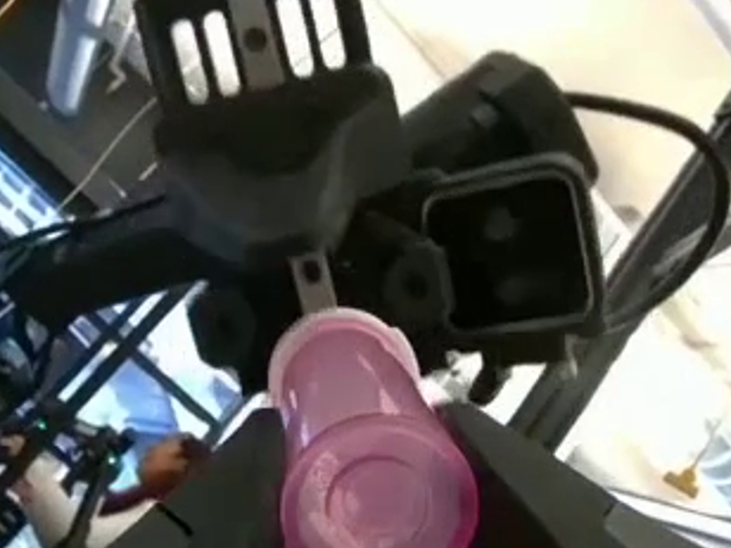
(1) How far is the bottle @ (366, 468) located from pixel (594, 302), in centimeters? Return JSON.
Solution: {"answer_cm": 14.6}
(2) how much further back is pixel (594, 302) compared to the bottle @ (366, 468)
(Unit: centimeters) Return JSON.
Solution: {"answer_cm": 13.1}
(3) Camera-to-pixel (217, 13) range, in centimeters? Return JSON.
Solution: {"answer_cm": 19.9}
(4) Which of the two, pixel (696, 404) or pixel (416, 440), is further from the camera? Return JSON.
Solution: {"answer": "pixel (696, 404)"}
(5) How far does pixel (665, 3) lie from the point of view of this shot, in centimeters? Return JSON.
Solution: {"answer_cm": 233.2}
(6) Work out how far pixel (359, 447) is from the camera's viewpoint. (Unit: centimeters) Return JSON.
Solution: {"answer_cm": 8.9}
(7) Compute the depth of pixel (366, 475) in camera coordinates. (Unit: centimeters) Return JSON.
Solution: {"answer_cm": 8.8}
